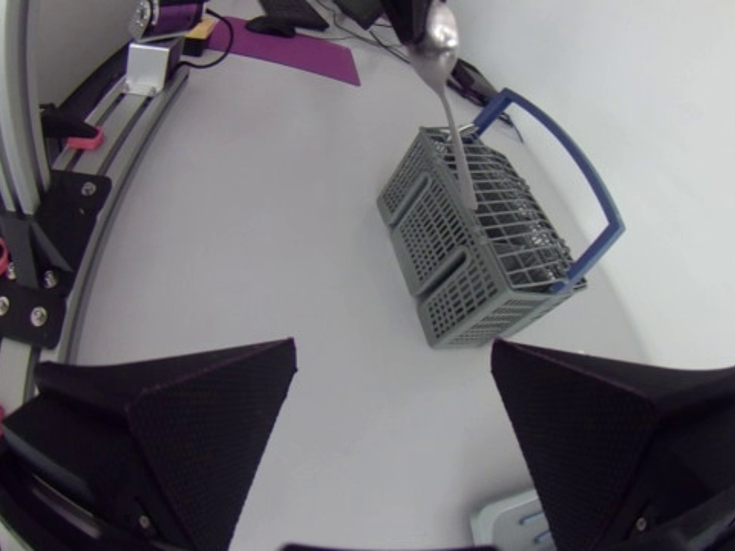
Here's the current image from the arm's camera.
> Going by depth from the camera, is point (492,57) the nearer one relative to the cutlery basket seen at (481,247)? Yes or no?
No.
> From the camera's viewpoint, is point (599,45) closer in than the table seen at (307,201)? Yes or no?
No.
> What's the distance from my viewpoint to point (247,453)?
I'd estimate 7.5 centimetres.
> Looking at this photo, what's the depth of point (434,31)?
About 11.5 centimetres from the camera.
